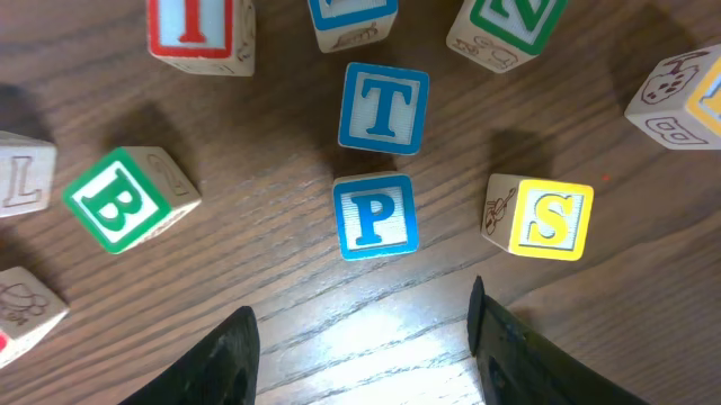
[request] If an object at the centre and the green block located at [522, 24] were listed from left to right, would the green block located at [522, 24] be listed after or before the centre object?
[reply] after
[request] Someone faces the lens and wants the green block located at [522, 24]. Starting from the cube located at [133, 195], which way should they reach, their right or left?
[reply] left
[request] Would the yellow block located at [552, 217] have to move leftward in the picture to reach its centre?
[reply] yes
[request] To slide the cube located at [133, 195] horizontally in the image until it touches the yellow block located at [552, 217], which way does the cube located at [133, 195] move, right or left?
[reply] right
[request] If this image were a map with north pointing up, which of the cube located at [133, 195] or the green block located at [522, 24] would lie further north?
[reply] the green block
